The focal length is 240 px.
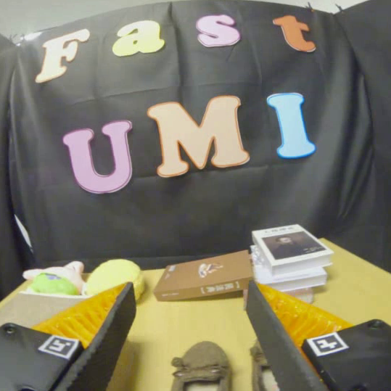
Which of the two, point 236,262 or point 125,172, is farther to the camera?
point 125,172

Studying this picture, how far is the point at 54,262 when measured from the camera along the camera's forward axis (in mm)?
964

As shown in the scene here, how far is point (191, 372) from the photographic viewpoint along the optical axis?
262 mm

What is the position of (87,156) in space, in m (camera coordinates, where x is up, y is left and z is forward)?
(0.189, 0.456, 0.920)

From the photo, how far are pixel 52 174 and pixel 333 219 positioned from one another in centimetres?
129.3

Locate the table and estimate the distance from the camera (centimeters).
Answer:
[379,301], 38.0 centimeters

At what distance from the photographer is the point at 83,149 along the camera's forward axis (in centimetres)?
91.6

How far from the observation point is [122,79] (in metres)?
0.876

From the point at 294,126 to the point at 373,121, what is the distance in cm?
47.0

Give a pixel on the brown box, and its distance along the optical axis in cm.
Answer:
(201, 275), 61.8 cm

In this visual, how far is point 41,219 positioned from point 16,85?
819 millimetres

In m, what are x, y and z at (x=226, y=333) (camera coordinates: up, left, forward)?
(-0.334, -0.064, 0.421)

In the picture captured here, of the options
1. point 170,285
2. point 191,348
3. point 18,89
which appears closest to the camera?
point 191,348

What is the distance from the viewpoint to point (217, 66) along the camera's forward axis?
0.874 meters

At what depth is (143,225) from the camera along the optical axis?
0.974 metres

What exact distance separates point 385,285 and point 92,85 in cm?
134.3

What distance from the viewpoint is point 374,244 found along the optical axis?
949 mm

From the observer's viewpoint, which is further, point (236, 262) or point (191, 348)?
point (236, 262)

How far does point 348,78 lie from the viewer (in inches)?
32.83
